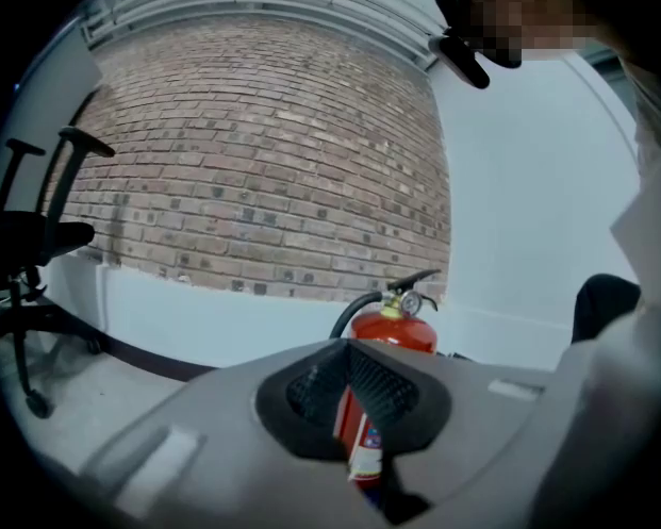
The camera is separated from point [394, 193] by 66.7 cm.
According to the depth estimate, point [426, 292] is 73.8 cm from the camera.
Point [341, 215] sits 59.1 cm from the camera.
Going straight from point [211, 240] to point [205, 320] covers 26.0 cm.
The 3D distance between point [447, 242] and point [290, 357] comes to 101.0 cm.
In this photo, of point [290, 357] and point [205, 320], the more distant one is point [205, 320].
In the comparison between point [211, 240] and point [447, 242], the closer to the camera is point [211, 240].
